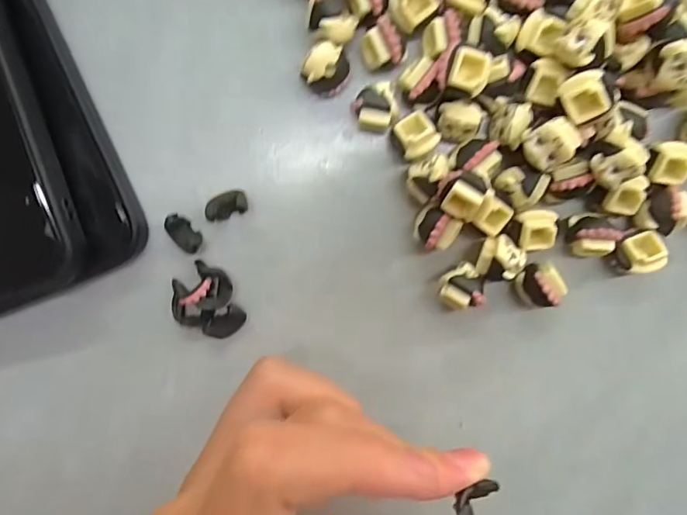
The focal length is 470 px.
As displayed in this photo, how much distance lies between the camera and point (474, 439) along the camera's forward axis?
18.3 centimetres

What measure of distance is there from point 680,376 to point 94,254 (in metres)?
0.227

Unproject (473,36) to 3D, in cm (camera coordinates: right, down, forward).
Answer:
(4.4, -7.5, 15.8)

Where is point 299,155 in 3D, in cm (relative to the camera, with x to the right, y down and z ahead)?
(-1.6, -3.8, 17.3)

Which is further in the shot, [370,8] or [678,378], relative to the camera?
[678,378]

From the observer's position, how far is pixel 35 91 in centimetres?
15.7

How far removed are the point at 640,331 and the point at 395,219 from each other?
10.4cm

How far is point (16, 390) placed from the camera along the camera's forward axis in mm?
186

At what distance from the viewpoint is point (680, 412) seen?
185mm

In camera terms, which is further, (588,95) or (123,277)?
(123,277)

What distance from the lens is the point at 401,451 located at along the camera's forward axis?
10.8 centimetres

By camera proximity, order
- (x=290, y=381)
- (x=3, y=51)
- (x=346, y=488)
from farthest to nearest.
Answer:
(x=3, y=51)
(x=290, y=381)
(x=346, y=488)

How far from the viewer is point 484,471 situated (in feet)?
0.415

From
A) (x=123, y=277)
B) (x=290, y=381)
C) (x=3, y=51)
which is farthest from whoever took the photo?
(x=123, y=277)

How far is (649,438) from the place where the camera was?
184 mm

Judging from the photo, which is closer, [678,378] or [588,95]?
[588,95]

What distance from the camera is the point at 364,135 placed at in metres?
0.171

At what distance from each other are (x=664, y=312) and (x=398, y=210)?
4.30 inches

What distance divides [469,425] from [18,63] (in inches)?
8.05

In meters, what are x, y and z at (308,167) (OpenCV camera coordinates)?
(-0.013, -0.033, 0.174)

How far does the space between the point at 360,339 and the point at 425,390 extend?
3.3 cm

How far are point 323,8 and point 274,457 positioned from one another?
0.136m

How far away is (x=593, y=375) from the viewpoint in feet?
0.594
